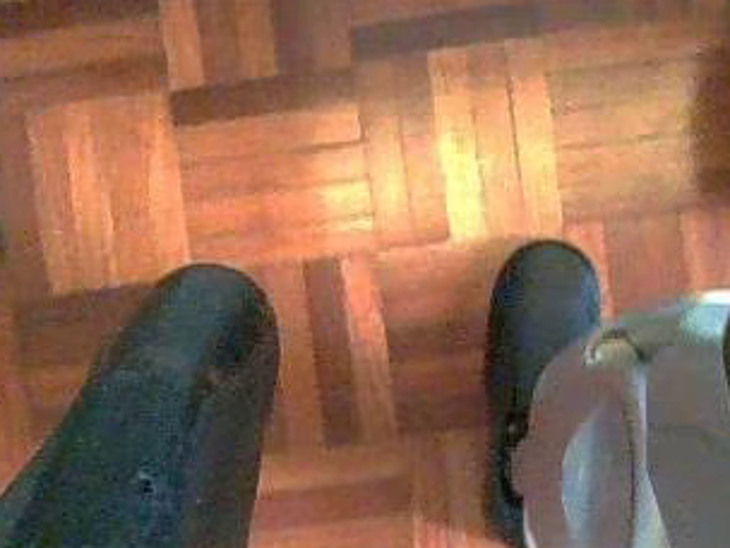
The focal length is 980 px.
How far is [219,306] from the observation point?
0.09 meters

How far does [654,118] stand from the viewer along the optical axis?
24.60 inches

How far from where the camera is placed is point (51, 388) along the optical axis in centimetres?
68.5

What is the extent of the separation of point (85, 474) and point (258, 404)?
0.03 m

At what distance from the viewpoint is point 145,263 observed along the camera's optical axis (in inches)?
26.57

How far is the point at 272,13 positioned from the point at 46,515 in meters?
0.62

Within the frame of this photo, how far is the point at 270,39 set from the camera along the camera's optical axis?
656mm

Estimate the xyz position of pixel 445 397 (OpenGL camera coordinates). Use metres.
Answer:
(0.054, -0.082, -0.651)

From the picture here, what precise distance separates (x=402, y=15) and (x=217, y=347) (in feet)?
1.93

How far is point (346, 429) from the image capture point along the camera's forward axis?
662 millimetres

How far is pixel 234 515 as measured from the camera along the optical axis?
8.3 cm

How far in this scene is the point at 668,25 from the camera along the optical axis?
62.0 cm

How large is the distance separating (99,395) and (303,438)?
0.60 meters

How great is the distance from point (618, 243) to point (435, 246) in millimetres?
120

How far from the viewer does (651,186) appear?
2.054 ft

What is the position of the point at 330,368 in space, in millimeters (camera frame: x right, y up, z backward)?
(-22, -63, -663)

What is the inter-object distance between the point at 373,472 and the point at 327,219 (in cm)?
17.2

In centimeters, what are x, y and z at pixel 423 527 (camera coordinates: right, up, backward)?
(4.0, -17.0, -65.7)
